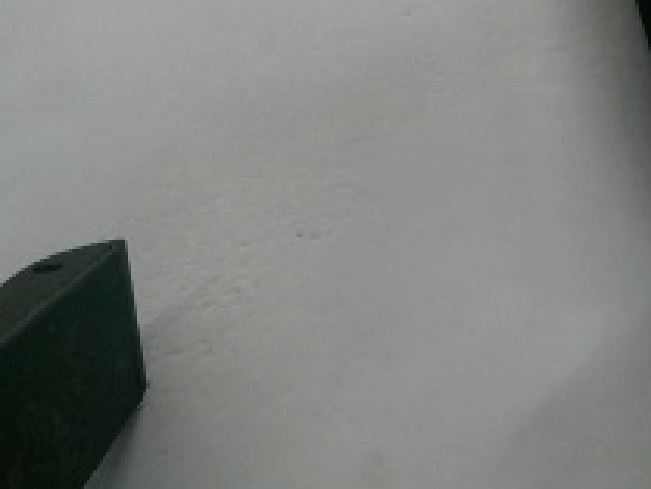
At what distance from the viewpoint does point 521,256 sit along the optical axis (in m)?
0.11

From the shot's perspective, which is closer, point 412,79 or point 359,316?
point 359,316

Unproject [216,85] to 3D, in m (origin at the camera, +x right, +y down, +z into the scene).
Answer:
(-0.019, -0.028, 0.127)

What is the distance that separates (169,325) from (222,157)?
0.103 feet

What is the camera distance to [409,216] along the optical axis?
111mm

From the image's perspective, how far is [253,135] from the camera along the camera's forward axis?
0.12 metres

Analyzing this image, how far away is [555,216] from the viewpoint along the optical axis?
109 mm

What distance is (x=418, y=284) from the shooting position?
10.5cm

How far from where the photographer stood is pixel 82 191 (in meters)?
0.12

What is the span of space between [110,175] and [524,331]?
0.07 metres

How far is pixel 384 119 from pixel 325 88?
0.01 metres

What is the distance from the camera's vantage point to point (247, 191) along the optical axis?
0.380 ft

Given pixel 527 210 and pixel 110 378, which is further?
pixel 527 210

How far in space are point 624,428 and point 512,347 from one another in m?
0.02

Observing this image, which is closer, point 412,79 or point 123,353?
point 123,353

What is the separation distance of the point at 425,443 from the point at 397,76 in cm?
6.7

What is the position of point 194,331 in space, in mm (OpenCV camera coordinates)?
(-19, 13, 104)

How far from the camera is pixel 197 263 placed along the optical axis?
110mm

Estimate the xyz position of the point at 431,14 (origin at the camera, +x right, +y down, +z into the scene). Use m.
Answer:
(0.021, -0.044, 0.133)

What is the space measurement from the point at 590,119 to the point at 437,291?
0.04m

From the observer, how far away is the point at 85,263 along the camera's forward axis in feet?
0.28
